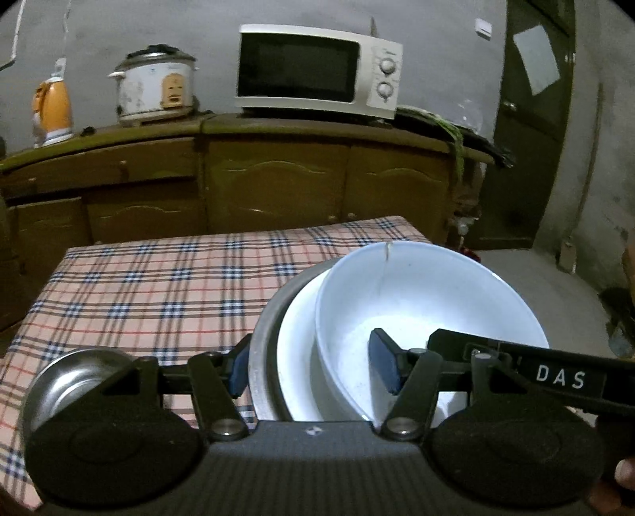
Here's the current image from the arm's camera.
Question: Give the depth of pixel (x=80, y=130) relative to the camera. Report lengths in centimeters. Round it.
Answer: About 87 cm from the camera.

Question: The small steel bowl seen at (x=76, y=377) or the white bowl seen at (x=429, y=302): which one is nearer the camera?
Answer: Pretty sure it's the white bowl.

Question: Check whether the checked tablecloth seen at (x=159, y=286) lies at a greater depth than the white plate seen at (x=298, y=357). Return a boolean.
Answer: True

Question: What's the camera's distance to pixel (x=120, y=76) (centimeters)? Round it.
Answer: About 59 cm.

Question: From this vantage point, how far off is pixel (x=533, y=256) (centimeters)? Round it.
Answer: I'd say 180 cm.

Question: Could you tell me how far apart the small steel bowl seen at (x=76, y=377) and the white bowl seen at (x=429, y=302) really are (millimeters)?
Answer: About 412 mm, straight-line.

